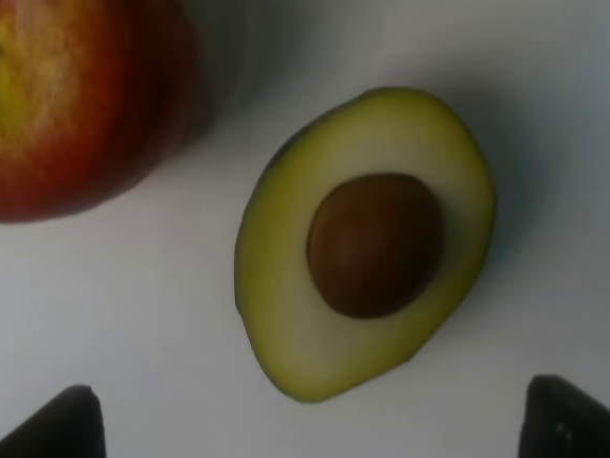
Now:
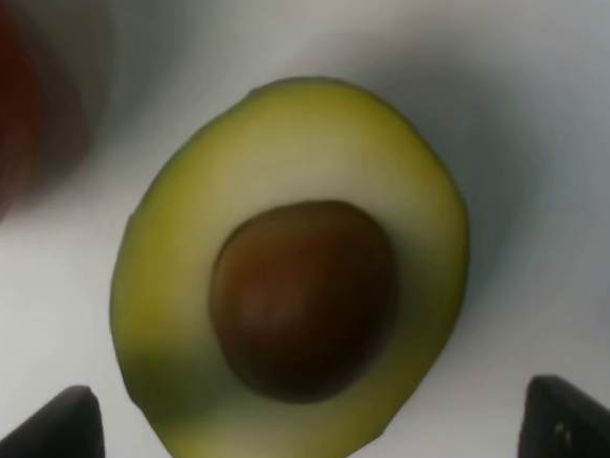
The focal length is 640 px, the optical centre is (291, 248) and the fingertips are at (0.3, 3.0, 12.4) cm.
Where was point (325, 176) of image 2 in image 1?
[404, 157]
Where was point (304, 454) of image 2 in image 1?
[353, 365]
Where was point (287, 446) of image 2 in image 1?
[342, 357]
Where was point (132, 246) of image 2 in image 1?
[263, 192]
